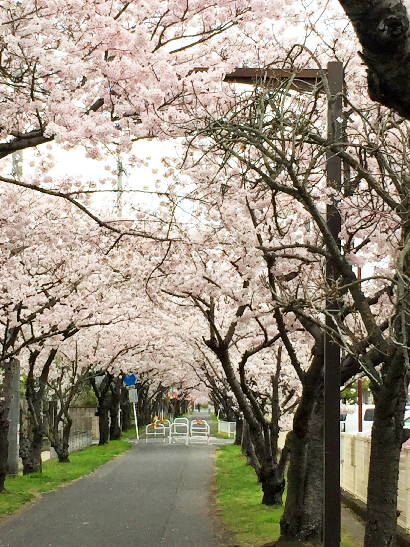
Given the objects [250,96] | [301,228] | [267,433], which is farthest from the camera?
[267,433]

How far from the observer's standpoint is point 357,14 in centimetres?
231

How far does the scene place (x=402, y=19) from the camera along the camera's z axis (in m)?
2.32

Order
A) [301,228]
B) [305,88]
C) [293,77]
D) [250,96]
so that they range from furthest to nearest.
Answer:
[301,228] → [305,88] → [250,96] → [293,77]

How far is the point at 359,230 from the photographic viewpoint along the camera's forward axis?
31.4 feet

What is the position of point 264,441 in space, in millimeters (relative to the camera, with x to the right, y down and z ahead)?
(1082, 3080, 13347)

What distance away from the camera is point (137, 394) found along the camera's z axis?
48.1 meters

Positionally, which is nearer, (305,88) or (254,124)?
(254,124)

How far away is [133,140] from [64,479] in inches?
530

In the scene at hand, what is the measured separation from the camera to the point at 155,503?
15051 millimetres

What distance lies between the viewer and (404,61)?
2396mm

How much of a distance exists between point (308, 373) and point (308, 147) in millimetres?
3060

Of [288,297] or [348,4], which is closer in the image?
[348,4]

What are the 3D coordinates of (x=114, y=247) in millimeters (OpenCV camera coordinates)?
(-1798, -516, 14479)

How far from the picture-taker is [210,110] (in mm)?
8705

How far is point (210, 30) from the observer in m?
8.16

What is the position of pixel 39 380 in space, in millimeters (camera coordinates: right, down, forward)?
(-4528, 2919, 19906)

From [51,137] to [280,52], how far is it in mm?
3574

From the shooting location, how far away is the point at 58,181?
12.1m

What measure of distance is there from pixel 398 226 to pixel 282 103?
176cm

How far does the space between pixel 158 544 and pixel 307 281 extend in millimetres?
4840

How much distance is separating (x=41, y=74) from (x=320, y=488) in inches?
254

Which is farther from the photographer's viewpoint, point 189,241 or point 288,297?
point 189,241
